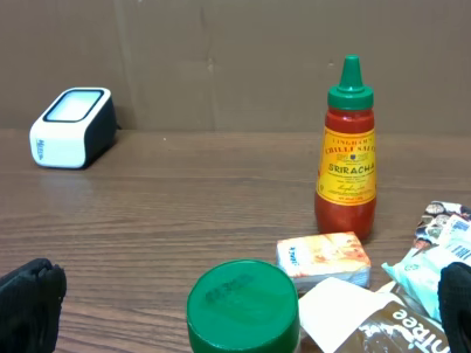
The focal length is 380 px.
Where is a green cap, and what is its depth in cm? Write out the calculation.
Location: (242, 304)
Opposite edges: (187, 306), (297, 306)
Apparent size = 297 − 187 = 110 px
Real size ≈ 6.2 cm
Depth = focal length × real size / apparent size = 380 × 6.2 / 110 = 21.4 cm
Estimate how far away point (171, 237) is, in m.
0.401
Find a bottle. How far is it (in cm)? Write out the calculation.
Location: (346, 179)
Opposite edges: (323, 142), (374, 149)
Apparent size = √((374 − 323)² + (149 − 142)²) = 51 px
Real size ≈ 4.7 cm
Depth = focal length × real size / apparent size = 380 × 4.7 / 51 = 35.0 cm
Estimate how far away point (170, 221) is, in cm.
42.7
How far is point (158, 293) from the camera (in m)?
0.332
